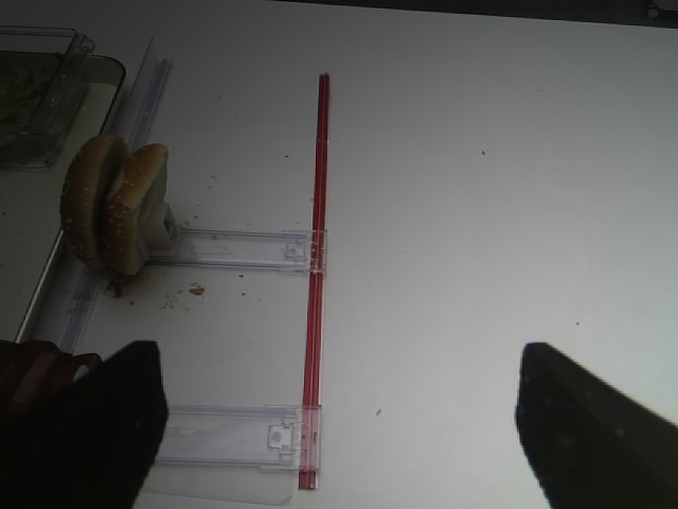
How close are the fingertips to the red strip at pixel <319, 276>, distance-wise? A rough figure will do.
28 centimeters
